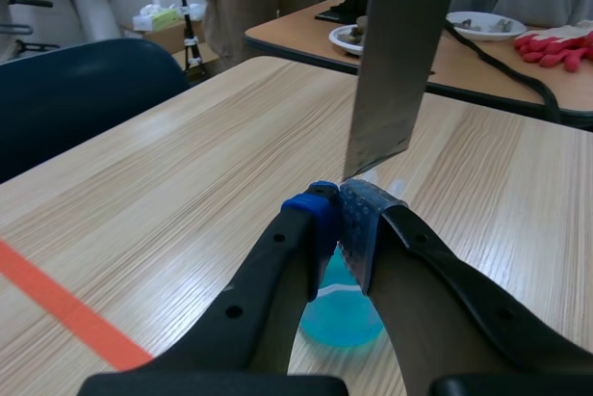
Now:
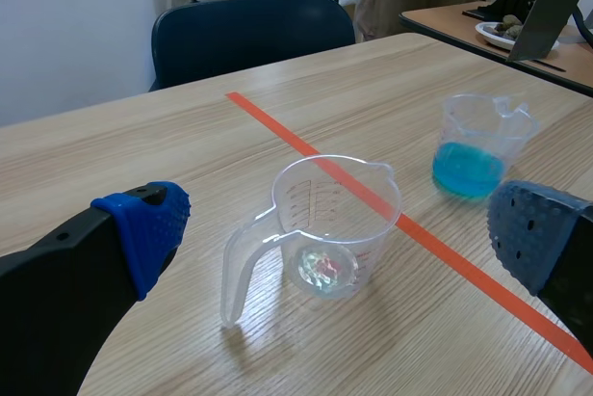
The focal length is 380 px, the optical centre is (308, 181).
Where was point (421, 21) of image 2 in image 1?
[268, 39]
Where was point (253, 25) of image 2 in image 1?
[24, 102]
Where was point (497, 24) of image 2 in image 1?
[352, 28]
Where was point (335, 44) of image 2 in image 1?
[160, 96]
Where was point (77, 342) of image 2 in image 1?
on the gripper
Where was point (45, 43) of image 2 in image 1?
out of view
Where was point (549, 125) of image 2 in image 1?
[434, 160]
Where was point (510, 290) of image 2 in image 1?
out of view
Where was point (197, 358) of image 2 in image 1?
out of view
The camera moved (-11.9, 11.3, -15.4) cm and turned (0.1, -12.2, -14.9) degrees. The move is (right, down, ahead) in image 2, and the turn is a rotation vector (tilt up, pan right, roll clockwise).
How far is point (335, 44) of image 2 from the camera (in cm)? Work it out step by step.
Match in image 1: (160, 96)
Lens distortion: small
With the camera's turn undone = (160, 96) rotated by (-0.1, 12.2, 14.9) degrees = (271, 78)
Parallax in x = 271 - 335 = -64 px
Pixels from centre = 271 - 308 = -37 px
Depth = (focal length * move right - pixels from centre * move ahead) / parallax = (380 * (-11.9) - (-37) * (-15.4)) / (-64) = (-4522 - 569.8) / (-64) = -5091.8 / (-64) = 79.6 cm
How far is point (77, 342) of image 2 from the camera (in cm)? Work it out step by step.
Match in image 1: it moves with the camera, so can't triangulate
Estimated depth: about 7.4 cm
